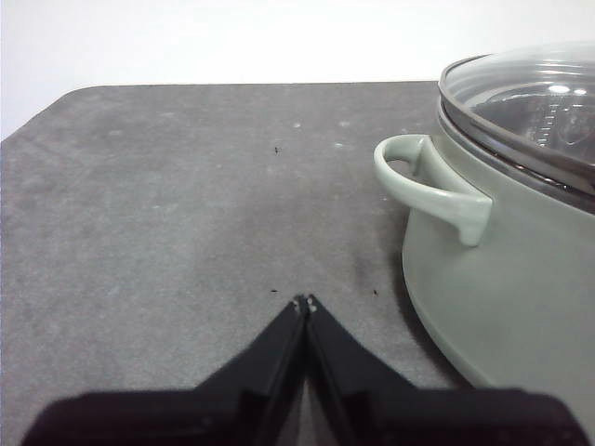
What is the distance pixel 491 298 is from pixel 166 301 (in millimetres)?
211

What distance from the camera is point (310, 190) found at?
16.98 inches

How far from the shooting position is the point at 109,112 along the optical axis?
0.62 metres

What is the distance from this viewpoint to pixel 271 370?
8.6 cm

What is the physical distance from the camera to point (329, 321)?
111mm

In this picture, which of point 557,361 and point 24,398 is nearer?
point 557,361

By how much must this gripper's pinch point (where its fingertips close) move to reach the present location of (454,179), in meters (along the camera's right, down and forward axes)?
(0.069, -0.047, 0.063)

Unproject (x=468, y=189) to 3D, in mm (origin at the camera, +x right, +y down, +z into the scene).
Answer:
(73, -15, 189)

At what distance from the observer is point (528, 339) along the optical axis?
7.26 inches

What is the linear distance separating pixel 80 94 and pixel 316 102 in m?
0.39

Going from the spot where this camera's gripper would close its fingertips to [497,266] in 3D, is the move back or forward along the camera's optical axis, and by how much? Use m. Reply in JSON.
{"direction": "forward", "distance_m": 0.056}

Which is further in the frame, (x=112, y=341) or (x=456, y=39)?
(x=456, y=39)

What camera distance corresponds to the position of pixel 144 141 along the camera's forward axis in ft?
1.74

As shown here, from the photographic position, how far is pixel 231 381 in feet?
0.27

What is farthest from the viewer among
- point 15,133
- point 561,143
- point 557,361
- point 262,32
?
point 262,32

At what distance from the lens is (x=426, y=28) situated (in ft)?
2.36

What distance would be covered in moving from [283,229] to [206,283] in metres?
0.09

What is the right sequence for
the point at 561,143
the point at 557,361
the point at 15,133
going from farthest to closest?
the point at 15,133 > the point at 561,143 > the point at 557,361

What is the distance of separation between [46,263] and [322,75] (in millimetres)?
561

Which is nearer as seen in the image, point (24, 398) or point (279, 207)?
point (24, 398)

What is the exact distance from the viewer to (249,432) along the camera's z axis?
0.203 ft

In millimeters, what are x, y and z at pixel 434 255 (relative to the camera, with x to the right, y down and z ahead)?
(71, 18, 232)

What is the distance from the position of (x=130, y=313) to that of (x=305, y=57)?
575mm

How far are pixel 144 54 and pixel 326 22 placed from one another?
30.7 centimetres

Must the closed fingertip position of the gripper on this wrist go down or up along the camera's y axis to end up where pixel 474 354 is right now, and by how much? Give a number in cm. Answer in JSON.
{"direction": "down", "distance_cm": 4.0}

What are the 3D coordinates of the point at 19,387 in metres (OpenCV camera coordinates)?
(-0.164, 0.094, 0.242)

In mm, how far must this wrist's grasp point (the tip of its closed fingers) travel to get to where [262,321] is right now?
158
